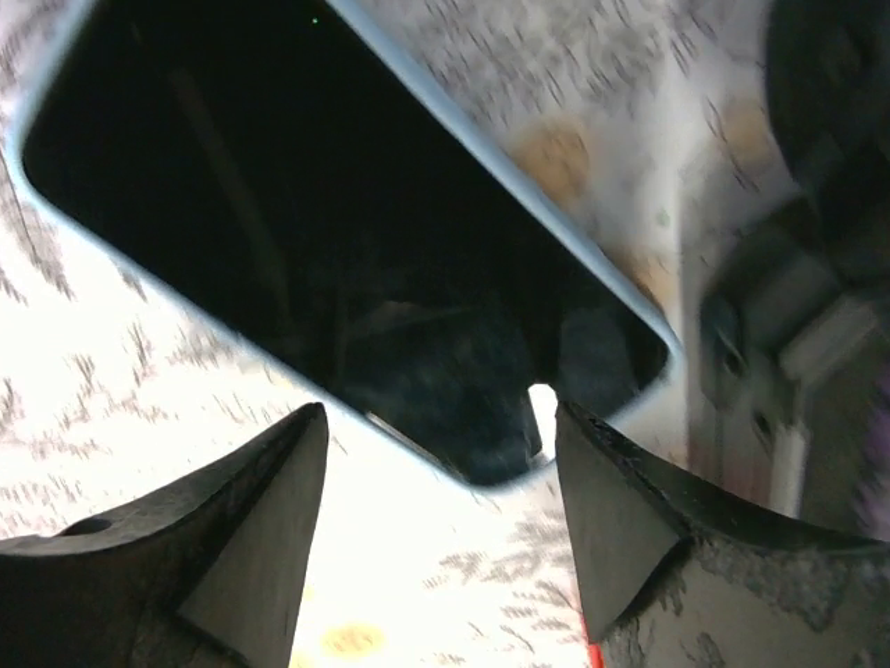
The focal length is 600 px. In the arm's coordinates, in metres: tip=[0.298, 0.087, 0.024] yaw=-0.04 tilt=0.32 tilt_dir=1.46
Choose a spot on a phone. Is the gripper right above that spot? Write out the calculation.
Phone: at (234, 145)
Where the gripper would land: (438, 394)
Error right in the picture ≈ -0.040 m
Error up in the picture ≈ 0.065 m
Picture right, in the arm's axes = (cos(yaw), sin(yaw)) = (cos(-0.04), sin(-0.04)) = (0.999, -0.040)
Picture up, in the arm's axes = (-sin(yaw), cos(yaw)) = (0.040, 0.999)
Move = error right * picture right + error up * picture up = -0.040 * (0.999, -0.040) + 0.065 * (0.040, 0.999) = (-0.037, 0.067) m
New position = tip + move = (0.298, 0.087) + (-0.037, 0.067) = (0.261, 0.154) m
Length of the move = sqrt((-0.037)^2 + 0.067^2) = 0.077 m
Lined up (within 0.02 m)? 0.077 >= 0.02, so no
